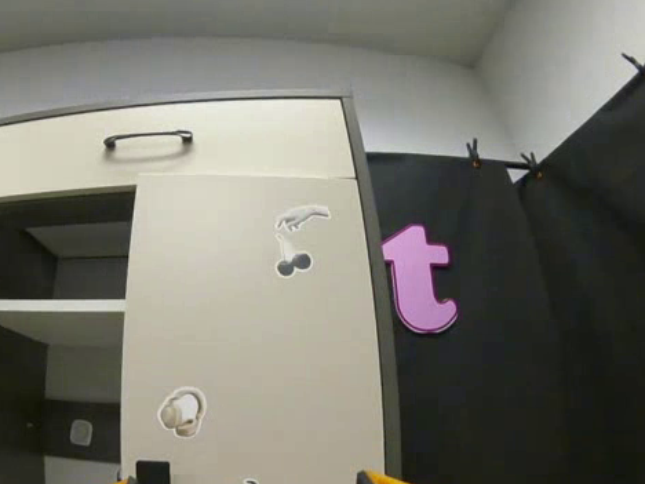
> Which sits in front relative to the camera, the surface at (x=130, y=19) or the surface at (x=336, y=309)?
the surface at (x=336, y=309)
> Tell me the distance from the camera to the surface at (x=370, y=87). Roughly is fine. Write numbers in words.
two thousand one hundred seventy-five millimetres
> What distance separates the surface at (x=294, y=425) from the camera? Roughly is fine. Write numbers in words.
three hundred eighty-seven millimetres
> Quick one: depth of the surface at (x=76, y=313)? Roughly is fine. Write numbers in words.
four hundred fifty-five millimetres
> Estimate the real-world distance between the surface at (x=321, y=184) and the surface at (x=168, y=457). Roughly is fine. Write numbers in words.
three hundred eighty-three millimetres
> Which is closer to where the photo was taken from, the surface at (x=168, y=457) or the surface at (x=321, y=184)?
the surface at (x=168, y=457)
